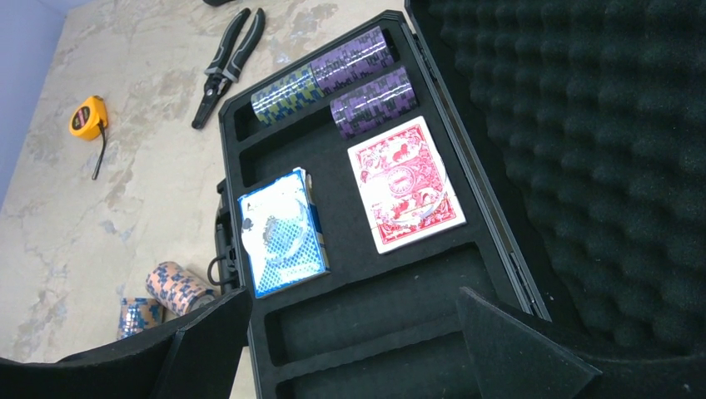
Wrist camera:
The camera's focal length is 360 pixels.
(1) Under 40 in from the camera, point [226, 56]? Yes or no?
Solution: Yes
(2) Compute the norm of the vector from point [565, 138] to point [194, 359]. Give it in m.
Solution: Estimated: 0.216 m.
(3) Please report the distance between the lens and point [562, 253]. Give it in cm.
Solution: I'd estimate 21.6 cm.
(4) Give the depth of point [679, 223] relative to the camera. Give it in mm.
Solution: The depth is 163 mm.
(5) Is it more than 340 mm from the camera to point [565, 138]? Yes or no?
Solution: No
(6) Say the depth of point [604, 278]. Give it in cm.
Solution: Its depth is about 19.7 cm.
